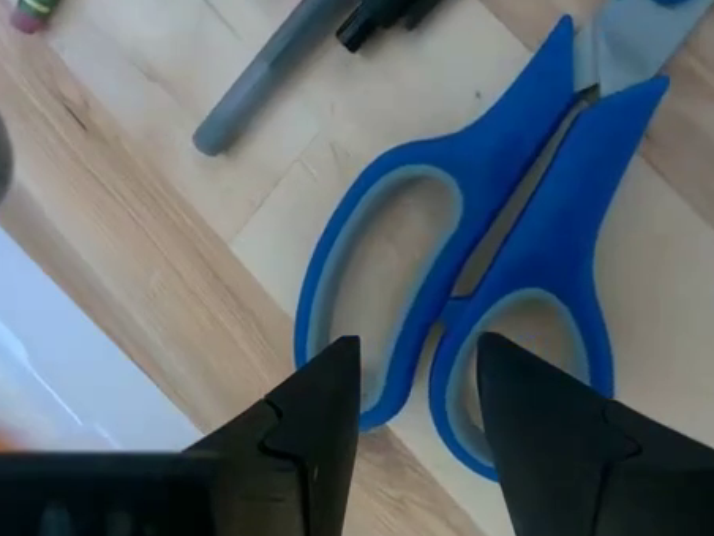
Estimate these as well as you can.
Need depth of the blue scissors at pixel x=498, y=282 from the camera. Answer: ~11 cm
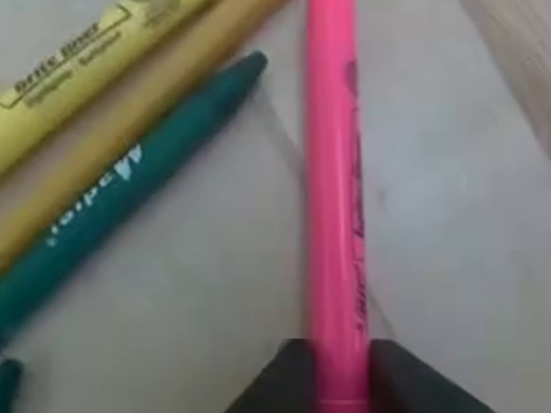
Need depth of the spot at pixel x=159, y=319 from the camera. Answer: ~10 cm
